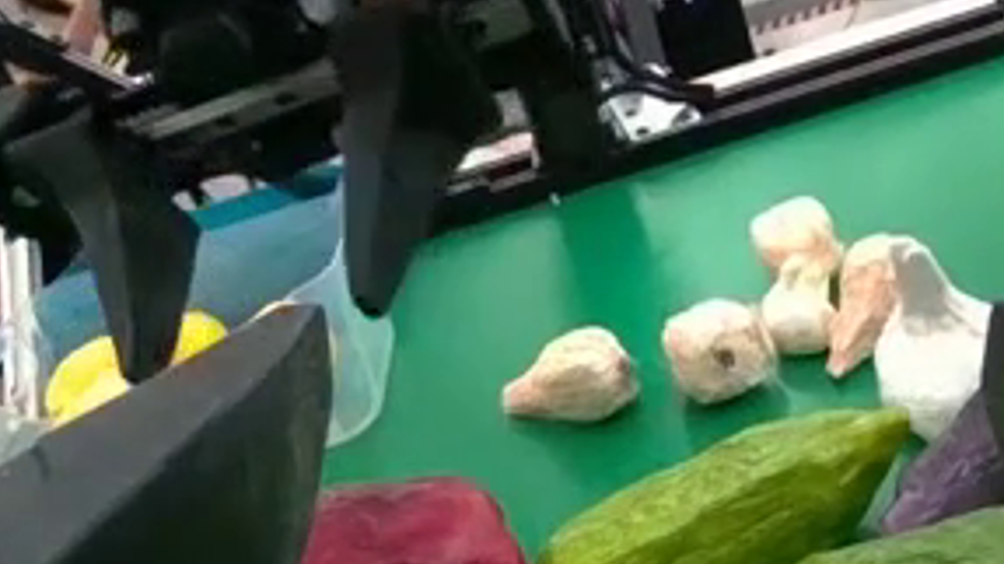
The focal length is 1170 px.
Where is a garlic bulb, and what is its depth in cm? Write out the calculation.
Position in the image: (582, 380)
Opposite edges: (526, 374), (634, 374)
Apparent size = 634 - 526 = 108 px
True size ≈ 4.8 cm
Distance from the camera = focal length · true size / apparent size = 1170 · 4.8 / 108 = 52.0 cm
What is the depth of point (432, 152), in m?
0.30
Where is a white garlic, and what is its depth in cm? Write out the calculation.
Position in the image: (932, 348)
Opposite edges: (917, 434), (943, 271)
Apparent size = √((943 - 917)² + (434 - 271)²) = 165 px
True size ≈ 5.7 cm
Distance from the camera = focal length · true size / apparent size = 1170 · 5.7 / 165 = 40.4 cm
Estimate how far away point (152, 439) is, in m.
0.08
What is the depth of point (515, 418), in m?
0.53
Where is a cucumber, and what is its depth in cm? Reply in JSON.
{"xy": [760, 502], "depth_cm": 34.2}
